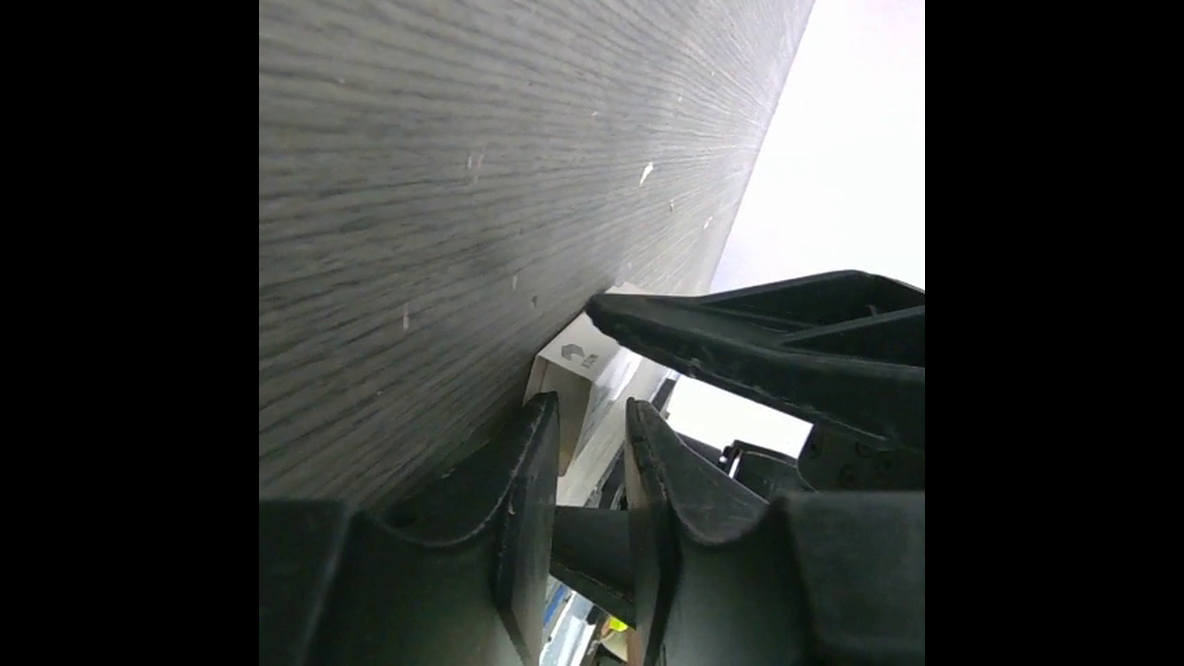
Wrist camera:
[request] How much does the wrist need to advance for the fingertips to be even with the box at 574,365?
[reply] 6 millimetres
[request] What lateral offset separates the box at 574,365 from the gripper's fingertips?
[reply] 3 millimetres left
